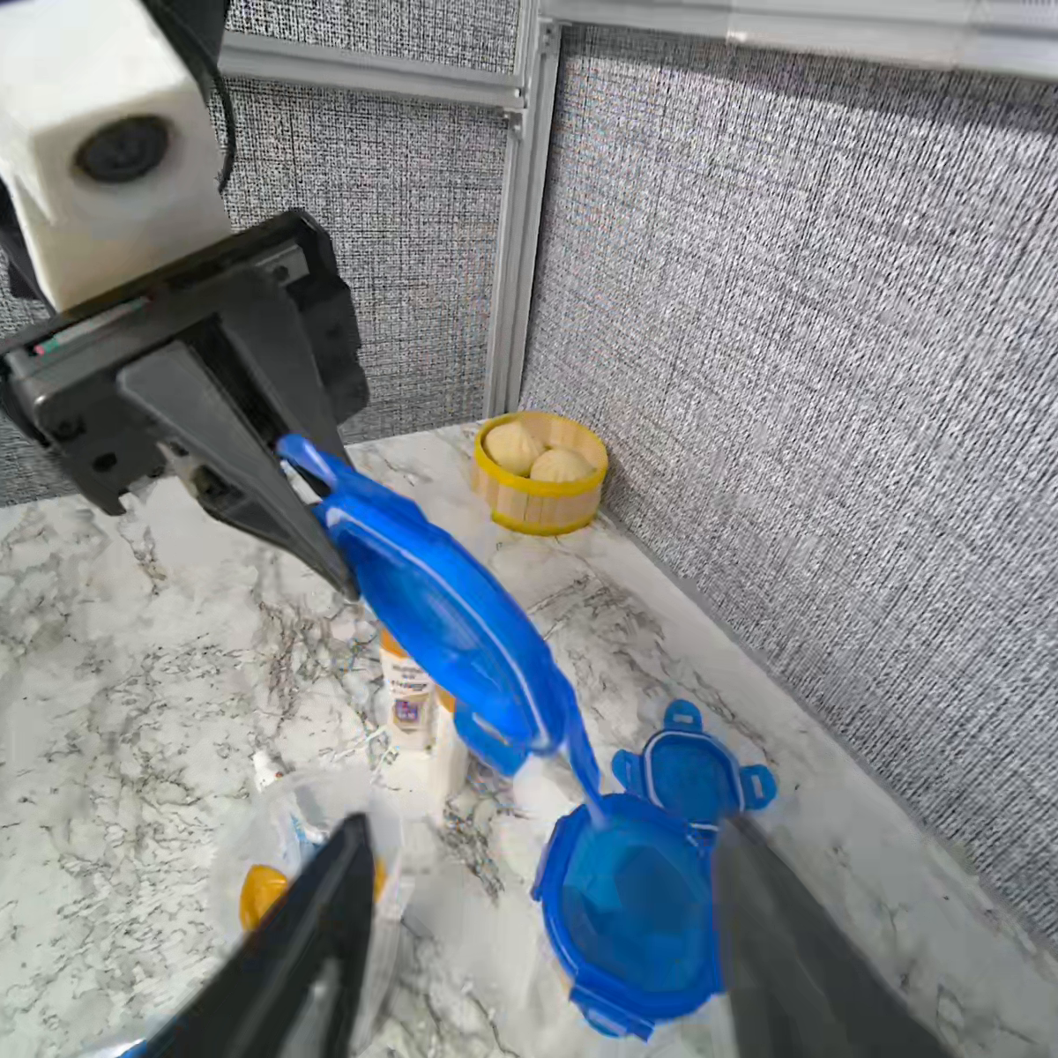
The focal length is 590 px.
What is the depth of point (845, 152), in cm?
46.3
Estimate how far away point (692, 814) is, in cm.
45.1
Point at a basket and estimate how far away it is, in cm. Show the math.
Position in the image: (543, 509)
Edges: (474, 467), (603, 479)
Size in pixels = sqrt((603 - 474)**2 + (479 - 467)**2) = 130 px
Physical size ~ 15.0 cm
Distance from the camera = focal length * physical size / size in pixels = 590 * 15.0 / 130 = 68.1 cm
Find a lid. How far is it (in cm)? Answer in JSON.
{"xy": [625, 875], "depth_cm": 28.2}
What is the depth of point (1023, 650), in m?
0.396
